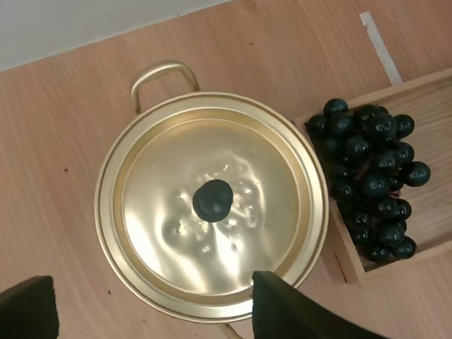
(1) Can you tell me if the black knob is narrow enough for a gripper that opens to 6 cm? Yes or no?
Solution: yes
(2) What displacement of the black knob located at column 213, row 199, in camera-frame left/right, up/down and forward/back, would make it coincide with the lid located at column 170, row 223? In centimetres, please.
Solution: left: 3.0 cm; down: 1.7 cm; forward: 2.6 cm
